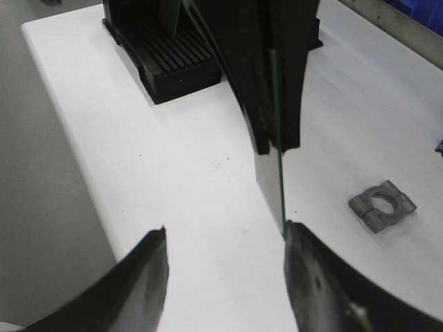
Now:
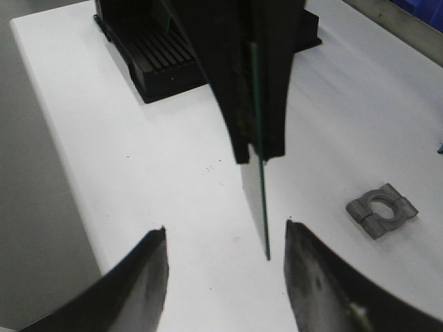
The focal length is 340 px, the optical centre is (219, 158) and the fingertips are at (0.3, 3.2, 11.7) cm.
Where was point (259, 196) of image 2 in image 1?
[277, 185]
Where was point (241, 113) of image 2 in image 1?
[262, 110]
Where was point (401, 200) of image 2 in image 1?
[401, 196]
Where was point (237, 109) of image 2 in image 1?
[259, 107]
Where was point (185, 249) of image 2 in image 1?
[196, 242]
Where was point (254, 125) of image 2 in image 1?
[274, 121]
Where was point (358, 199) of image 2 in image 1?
[360, 195]
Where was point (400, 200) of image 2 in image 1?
[399, 196]
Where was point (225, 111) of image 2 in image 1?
[248, 109]
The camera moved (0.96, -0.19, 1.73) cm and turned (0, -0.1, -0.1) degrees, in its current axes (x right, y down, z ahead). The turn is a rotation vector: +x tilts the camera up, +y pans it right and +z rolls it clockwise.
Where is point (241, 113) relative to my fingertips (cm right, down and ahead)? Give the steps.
Same point in image 1: (262, 110)
Lens distortion: small
Without the rotation = (262, 110) rotated by (0, 0.1, 0.1) degrees = (263, 110)
Disparity in x = 263 - 241 = 22 px
Pixels from centre = 263 - 219 = 44 px
Depth = (focal length * move right - pixels from centre * move ahead) / disparity = (340 * 0.96 - 44 * 1.73) / 22 = (326.4 - 76.12) / 22 = 250.28 / 22 = 11.4 cm
Right of the camera = (x - centre x) * depth / focal length = (241 - 219) * 11.4 / 340 = 0.7 cm
Down from the camera = (y - centre y) * depth / focal length = (113 - 158) * 11.4 / 340 = -1.5 cm
Offset = (right, down, depth) - fingertips = (0.7, -1.5, 11.4) - (0.3, 3.2, 11.7) = (0.4, -4.7, -0.3) cm
Between the fingers? no
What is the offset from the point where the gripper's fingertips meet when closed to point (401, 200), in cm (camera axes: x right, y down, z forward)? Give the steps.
Same point in image 1: (401, 196)
Lens distortion: small
Without the rotation = (401, 196) rotated by (0, 0.1, 0.1) degrees = (402, 196)
Disparity in y = 196 - 200 = -4 px, too small to triangulate
Depth ≈ 32.2 cm
Right of the camera ≈ 17.1 cm
Down from the camera ≈ 3.9 cm
Offset = (right, down, depth) - fingertips = (17.1, 3.9, 32.2) - (0.3, 3.2, 11.7) = (16.8, 0.7, 20.5) cm
Between the fingers? no
